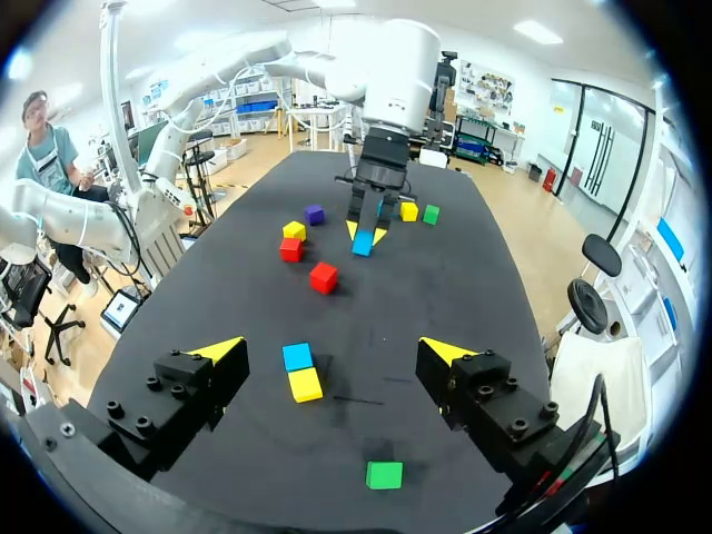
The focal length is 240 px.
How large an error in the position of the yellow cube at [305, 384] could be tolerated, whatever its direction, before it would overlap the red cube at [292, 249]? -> approx. 0.198 metres
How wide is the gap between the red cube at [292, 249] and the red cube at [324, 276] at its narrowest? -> approx. 0.050 metres
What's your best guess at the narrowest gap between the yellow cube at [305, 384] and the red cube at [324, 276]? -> approx. 0.128 metres
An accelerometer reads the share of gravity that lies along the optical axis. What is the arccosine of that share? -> approx. 45°
